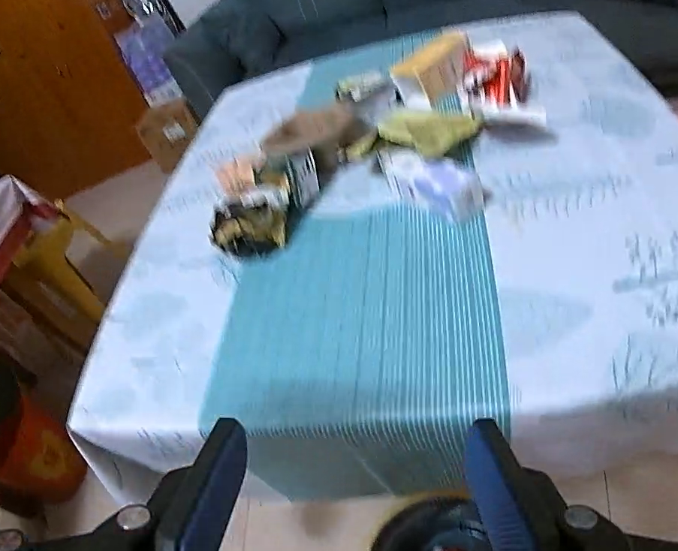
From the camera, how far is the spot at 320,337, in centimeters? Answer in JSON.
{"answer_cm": 35}
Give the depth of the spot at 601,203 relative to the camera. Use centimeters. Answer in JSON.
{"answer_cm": 34}
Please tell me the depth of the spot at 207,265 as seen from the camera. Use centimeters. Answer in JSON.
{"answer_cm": 47}
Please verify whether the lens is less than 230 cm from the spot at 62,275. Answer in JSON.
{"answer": true}
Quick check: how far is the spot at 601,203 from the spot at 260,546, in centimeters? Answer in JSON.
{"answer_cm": 94}
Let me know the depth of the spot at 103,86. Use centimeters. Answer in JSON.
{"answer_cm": 206}
